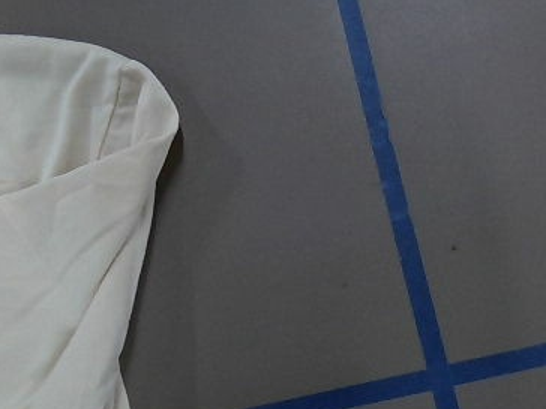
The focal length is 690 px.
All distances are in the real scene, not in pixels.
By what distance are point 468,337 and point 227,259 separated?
121mm

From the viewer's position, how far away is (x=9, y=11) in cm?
38.4

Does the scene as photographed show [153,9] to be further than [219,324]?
Yes

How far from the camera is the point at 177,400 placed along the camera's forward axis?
1.108 ft

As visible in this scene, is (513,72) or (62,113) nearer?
(513,72)

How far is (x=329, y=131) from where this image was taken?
34.6 centimetres

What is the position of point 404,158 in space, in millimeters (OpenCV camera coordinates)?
(64, -23, 338)

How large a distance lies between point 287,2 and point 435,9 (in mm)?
75

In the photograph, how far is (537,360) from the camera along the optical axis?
0.315 metres

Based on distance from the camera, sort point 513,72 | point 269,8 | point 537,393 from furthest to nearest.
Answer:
point 269,8
point 513,72
point 537,393

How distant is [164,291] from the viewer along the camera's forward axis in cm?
34.7

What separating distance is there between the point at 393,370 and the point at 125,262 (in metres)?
0.137

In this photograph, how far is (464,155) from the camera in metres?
0.334

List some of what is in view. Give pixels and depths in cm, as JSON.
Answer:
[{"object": "shoulder", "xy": [110, 95], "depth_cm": 36.3}]

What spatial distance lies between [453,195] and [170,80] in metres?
0.156

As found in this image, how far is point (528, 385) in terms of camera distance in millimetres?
314

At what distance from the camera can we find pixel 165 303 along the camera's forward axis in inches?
13.62

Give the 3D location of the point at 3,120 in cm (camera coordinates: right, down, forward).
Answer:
(-14.4, -4.5, 37.3)
